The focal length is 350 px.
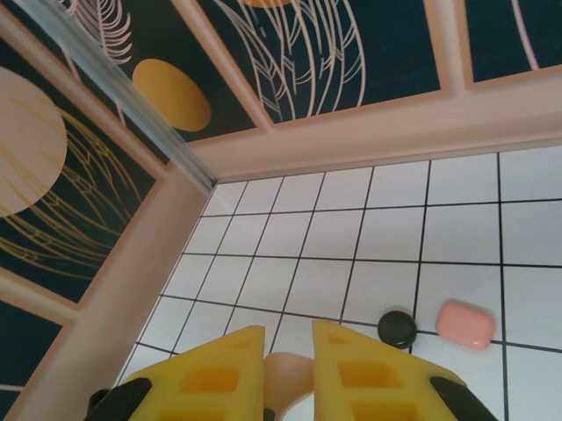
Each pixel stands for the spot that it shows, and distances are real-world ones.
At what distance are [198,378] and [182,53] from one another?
0.655m

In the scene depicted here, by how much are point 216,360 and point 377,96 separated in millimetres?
569

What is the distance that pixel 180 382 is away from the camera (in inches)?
2.61

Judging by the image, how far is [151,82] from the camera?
0.703 metres

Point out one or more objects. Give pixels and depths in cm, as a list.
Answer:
- round black case (398, 328): 43.5 cm

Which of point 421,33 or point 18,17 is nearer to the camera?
point 421,33

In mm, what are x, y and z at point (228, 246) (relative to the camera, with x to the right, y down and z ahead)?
(-106, 67, 711)

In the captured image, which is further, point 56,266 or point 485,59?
point 56,266

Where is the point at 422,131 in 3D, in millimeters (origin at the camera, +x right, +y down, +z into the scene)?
(243, -142, 591)

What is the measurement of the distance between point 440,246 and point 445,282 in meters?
0.056

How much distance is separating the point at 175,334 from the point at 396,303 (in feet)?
1.316

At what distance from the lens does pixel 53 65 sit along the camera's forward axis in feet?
2.065

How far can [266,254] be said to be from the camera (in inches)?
25.41

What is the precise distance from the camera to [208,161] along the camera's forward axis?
2.869ft

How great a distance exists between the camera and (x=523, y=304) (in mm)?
401

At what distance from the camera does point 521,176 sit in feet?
1.631

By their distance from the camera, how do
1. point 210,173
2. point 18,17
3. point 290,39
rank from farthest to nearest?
1. point 210,173
2. point 18,17
3. point 290,39

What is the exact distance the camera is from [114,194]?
721mm
